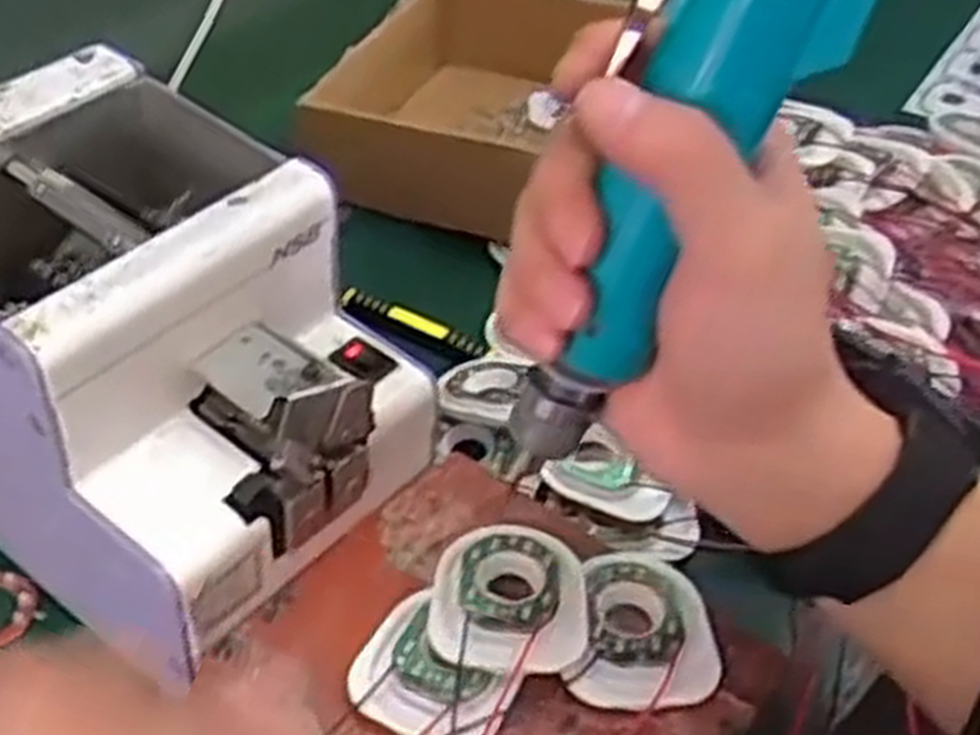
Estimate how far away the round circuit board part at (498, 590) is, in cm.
39.1
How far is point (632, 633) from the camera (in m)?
0.39
